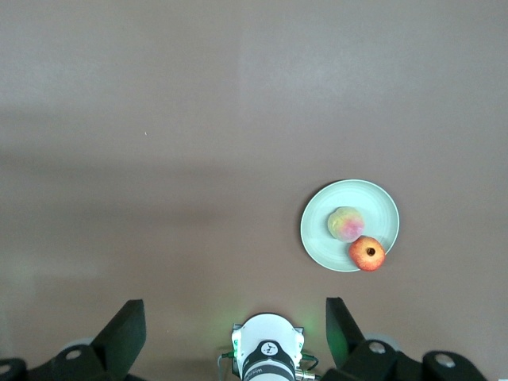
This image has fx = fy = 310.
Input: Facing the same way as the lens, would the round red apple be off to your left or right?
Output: right
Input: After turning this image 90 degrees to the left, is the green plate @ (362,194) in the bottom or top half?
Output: top
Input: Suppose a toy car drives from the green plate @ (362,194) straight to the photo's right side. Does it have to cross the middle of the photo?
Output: no
